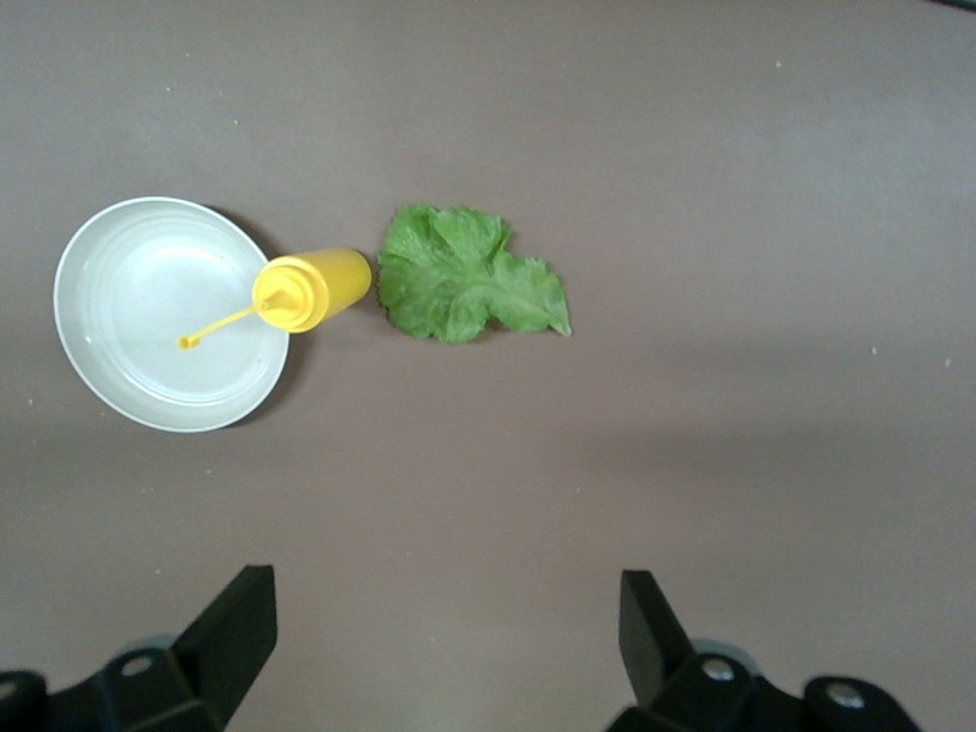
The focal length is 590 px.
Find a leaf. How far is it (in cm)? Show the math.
Position in the image: (465, 278)
Opposite edges: (378, 274), (557, 274)
Apparent size = 557 - 378 = 179 px
Real size ~ 14.8 cm
Distance from the camera = focal length * real size / apparent size = 590 * 14.8 / 179 = 48.8 cm
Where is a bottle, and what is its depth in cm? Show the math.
Position in the image: (313, 292)
Opposite edges: (267, 265), (277, 328)
Apparent size = sqrt((277 - 267)**2 + (328 - 265)**2) = 64 px
Real size ~ 3.9 cm
Distance from the camera = focal length * real size / apparent size = 590 * 3.9 / 64 = 36.0 cm
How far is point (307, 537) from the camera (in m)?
0.562
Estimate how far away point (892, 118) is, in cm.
46.0
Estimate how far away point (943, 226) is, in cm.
47.8
